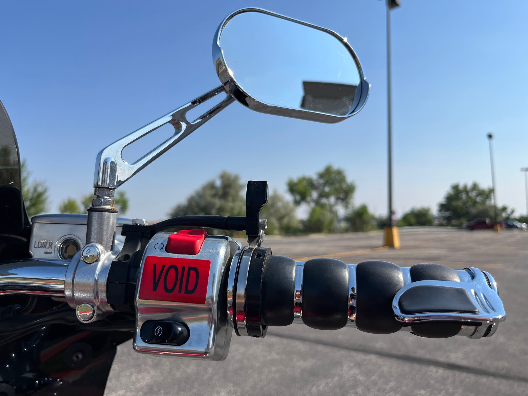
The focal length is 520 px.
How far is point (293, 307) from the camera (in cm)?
28.7
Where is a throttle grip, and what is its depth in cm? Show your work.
Pixel: (369, 296)
Opposite edges: (230, 290), (502, 304)
Apparent size = √((502 − 230)² + (304 − 290)²) = 272 px
True size ≈ 15.0 cm
Distance = focal length × true size / apparent size = 520 × 15.0 / 272 = 28.7 cm
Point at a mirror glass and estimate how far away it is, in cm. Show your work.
Pixel: (290, 64)
Opposite edges: (220, 34), (359, 93)
Apparent size = √((359 − 220)² + (93 − 34)²) = 151 px
True size ≈ 11.4 cm
Distance = focal length × true size / apparent size = 520 × 11.4 / 151 = 39.3 cm
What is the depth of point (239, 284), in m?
0.29
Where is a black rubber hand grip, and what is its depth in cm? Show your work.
Pixel: (325, 293)
Opposite edges: (325, 258), (325, 329)
Apparent size = 329 − 258 = 71 px
True size ≈ 3.9 cm
Distance = focal length × true size / apparent size = 520 × 3.9 / 71 = 28.6 cm
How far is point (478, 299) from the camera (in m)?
0.26
